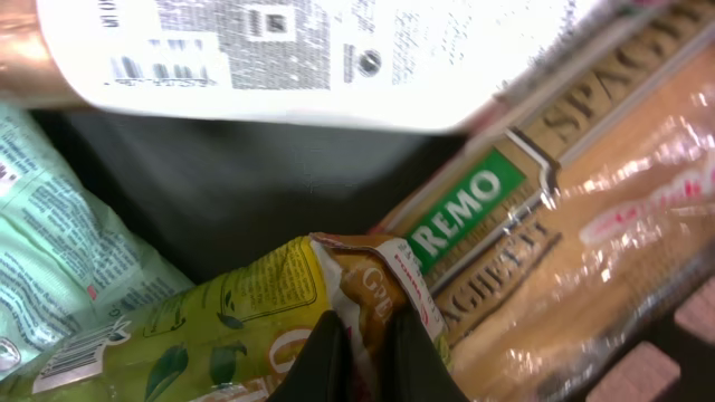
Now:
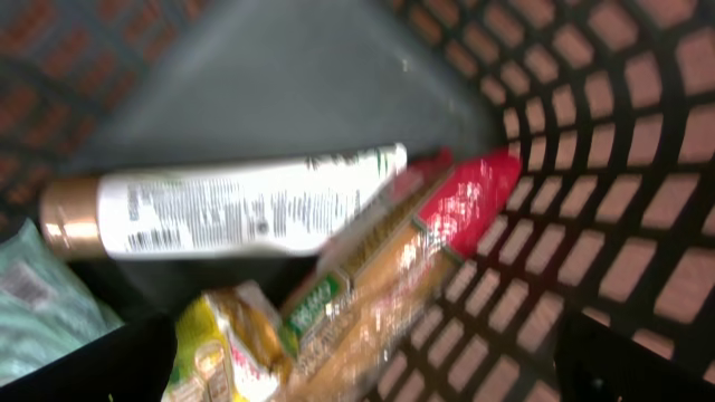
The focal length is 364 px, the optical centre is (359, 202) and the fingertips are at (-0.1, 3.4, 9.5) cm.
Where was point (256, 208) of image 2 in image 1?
[359, 11]
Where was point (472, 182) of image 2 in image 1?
out of view
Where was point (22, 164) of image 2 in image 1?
out of view
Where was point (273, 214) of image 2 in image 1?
[392, 31]
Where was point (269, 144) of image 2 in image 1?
out of view
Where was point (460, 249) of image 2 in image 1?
out of view
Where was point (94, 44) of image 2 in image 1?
out of view
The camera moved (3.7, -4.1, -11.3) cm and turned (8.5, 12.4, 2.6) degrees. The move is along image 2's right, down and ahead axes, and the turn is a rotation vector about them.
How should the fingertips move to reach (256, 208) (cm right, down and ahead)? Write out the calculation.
Same point in image 1: (359, 11)
Lens distortion: small
With the camera's turn undone = (359, 11) rotated by (-8.5, -12.4, -2.6) degrees = (274, 74)
Parallax in y = 74 - 208 = -134 px
Pixels from centre = 74 - 202 = -128 px
Depth = (focal length * move down - pixels from centre * move ahead) / parallax = (364 * (-4.1) - (-128) * (-11.3)) / (-134) = (-1492.4 - 1446.4) / (-134) = -2938.8 / (-134) = 21.9 cm
Right of the camera = (x - centre x) * depth / focal length = (256 - 359) * 21.9 / 364 = -6.2 cm
Down from the camera = (y - centre y) * depth / focal length = (208 - 202) * 21.9 / 364 = 0.4 cm
From the fingertips = (right, down, depth) - fingertips = (-6.2, 0.4, 21.9) - (-0.1, 3.4, 9.5) = (-6.1, -3.0, 12.4) cm
Between the fingers? no
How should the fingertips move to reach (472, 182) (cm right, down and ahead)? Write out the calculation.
Same point in image 1: out of view, so can't triangulate
Depth ~ 21.7 cm
Right of the camera = (x - centre x) * depth / focal length = (472 - 359) * 21.7 / 364 = 6.7 cm
Down from the camera = (y - centre y) * depth / focal length = (182 - 202) * 21.7 / 364 = -1.2 cm
From the fingertips = (right, down, depth) - fingertips = (6.7, -1.2, 21.7) - (-0.1, 3.4, 9.5) = (6.8, -4.6, 12.2) cm
Between the fingers? no
